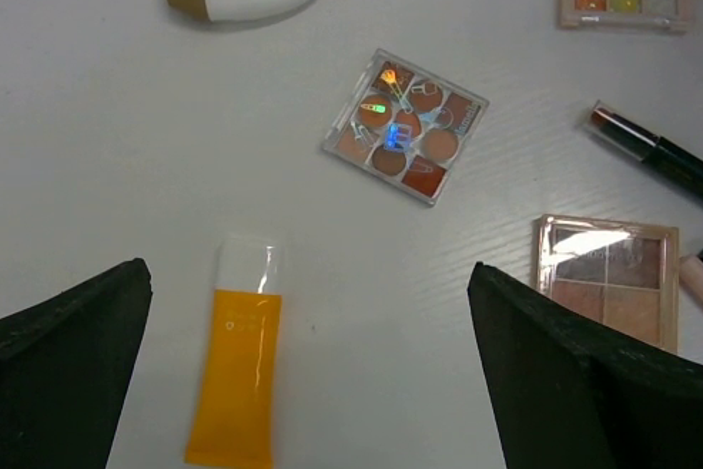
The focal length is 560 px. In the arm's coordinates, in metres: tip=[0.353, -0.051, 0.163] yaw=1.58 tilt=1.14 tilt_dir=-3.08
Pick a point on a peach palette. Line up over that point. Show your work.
Peach palette: pixel (405, 124)
Where the gripper would land: (354, 315)
Error right in the picture ≈ 0.032 m
Error up in the picture ≈ 0.105 m
Picture right, in the arm's axes = (cos(yaw), sin(yaw)) = (cos(1.58), sin(1.58)) = (-0.009, 1.000)
Picture up, in the arm's axes = (-sin(yaw), cos(yaw)) = (-1.000, -0.009)
Move = error right · picture right + error up · picture up = 0.032 · (-0.009, 1.000) + 0.105 · (-1.000, -0.009) = (-0.105, 0.031) m
Target = tip + move = (0.353, -0.051) + (-0.105, 0.031) = (0.248, -0.020) m
Length of the move = √((-0.105)² + 0.031²) = 0.109 m
Already lined up (within 0.02 m)? 0.109 ≥ 0.02, so no
